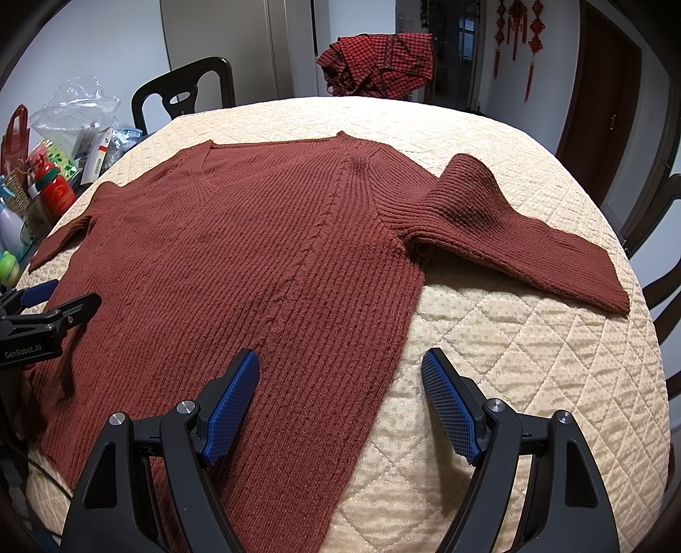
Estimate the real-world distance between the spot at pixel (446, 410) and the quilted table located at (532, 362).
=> 2.7 inches
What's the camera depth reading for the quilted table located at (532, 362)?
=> 4.0 inches
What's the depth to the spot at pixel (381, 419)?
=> 3.8 inches
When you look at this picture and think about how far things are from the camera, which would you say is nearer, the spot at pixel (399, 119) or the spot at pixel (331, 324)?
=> the spot at pixel (331, 324)
